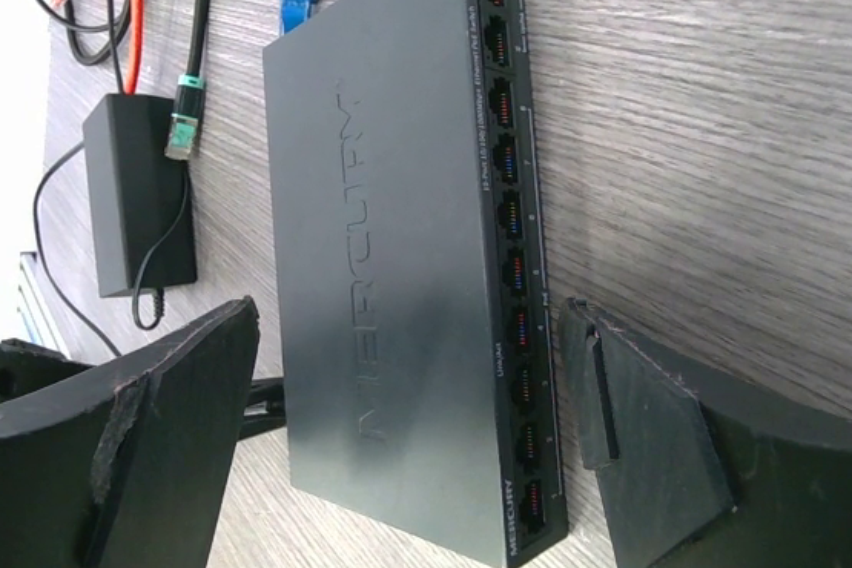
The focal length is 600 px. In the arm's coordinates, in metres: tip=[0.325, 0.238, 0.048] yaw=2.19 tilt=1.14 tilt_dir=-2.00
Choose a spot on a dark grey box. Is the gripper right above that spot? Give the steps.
Dark grey box: at (419, 376)
Where the gripper would land: (435, 315)
Offset right in the image ≈ -0.007 m
Offset up in the image ≈ -0.016 m
Image right, in the arm's axes = (cos(yaw), sin(yaw)) = (cos(2.19), sin(2.19)) = (-0.580, 0.814)
Image up, in the arm's axes = (-sin(yaw), cos(yaw)) = (-0.814, -0.580)
Move = offset right × image right + offset up × image up = -0.007 × (-0.580, 0.814) + (-0.016) × (-0.814, -0.580) = (0.017, 0.004) m
Target = tip + move = (0.325, 0.238) + (0.017, 0.004) = (0.342, 0.242) m
Length of the move = √(0.017² + 0.004²) = 0.017 m
Lined up (within 0.02 m)? 0.017 < 0.02, so yes
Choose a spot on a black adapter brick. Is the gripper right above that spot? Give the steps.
Black adapter brick: at (135, 184)
Where the gripper would land: (435, 315)
Offset right in the image ≈ -0.219 m
Offset up in the image ≈ 0.053 m
Image right, in the arm's axes = (cos(yaw), sin(yaw)) = (cos(2.19), sin(2.19)) = (-0.580, 0.814)
Image up, in the arm's axes = (-sin(yaw), cos(yaw)) = (-0.814, -0.580)
Move = offset right × image right + offset up × image up = -0.219 × (-0.580, 0.814) + 0.053 × (-0.814, -0.580) = (0.084, -0.209) m
Target = tip + move = (0.325, 0.238) + (0.084, -0.209) = (0.409, 0.029) m
Length of the move = √(0.084² + (-0.209)²) = 0.225 m
Lined up (within 0.02 m)? 0.225 ≥ 0.02, so no
